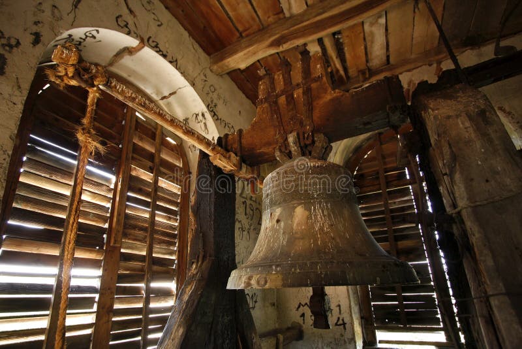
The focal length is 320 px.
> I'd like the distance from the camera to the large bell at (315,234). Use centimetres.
I'd estimate 135.0 cm.
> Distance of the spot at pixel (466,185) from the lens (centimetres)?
Depth: 126.3 cm.
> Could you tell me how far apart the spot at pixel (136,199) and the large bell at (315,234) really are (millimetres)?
The distance is about 1606 mm.
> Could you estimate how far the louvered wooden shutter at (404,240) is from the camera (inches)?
Its depth is about 126.7 in.
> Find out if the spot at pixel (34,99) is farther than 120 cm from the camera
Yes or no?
yes
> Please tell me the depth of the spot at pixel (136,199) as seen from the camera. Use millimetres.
About 2445 mm.
